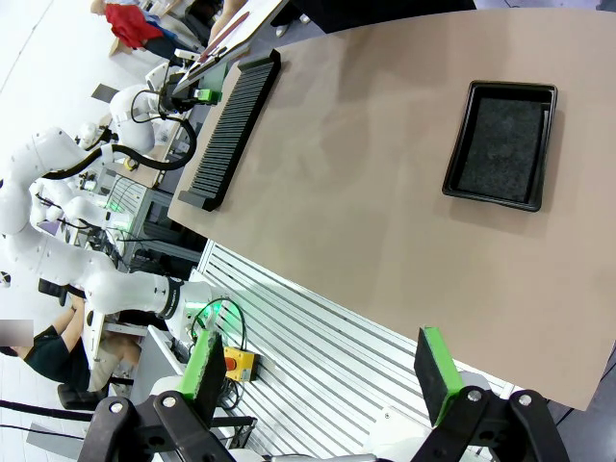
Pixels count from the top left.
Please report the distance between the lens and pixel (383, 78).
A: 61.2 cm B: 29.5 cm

A

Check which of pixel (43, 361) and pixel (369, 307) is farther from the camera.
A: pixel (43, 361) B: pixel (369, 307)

A

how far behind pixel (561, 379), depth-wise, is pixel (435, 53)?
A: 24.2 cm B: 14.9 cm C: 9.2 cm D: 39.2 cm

A

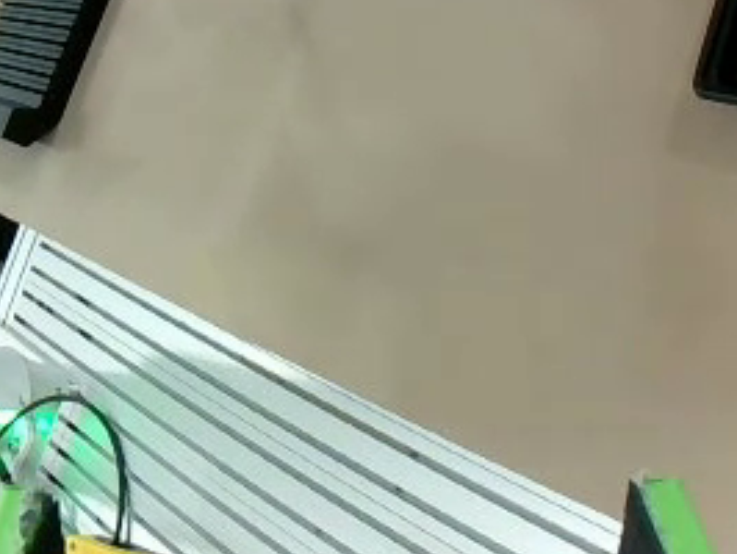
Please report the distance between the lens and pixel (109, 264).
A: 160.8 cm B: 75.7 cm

B

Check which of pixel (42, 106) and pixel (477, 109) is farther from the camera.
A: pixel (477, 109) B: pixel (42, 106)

B

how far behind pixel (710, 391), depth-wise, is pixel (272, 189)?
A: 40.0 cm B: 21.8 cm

B

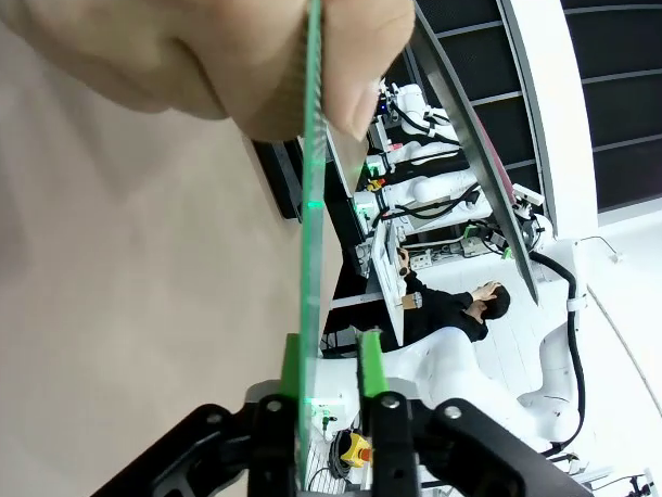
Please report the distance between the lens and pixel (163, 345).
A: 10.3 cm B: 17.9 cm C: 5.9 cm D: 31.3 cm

D

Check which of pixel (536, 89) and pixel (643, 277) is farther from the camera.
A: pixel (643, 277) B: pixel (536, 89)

B

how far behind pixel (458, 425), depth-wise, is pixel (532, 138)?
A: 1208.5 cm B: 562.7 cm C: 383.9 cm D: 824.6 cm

C

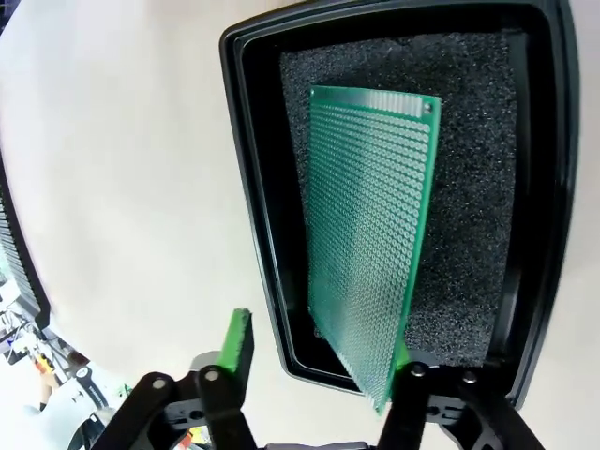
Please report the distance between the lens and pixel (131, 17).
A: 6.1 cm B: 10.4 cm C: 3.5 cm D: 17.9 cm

D

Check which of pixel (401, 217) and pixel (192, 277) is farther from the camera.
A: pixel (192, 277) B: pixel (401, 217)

A

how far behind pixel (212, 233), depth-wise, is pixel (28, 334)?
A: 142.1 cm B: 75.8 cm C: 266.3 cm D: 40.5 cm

A

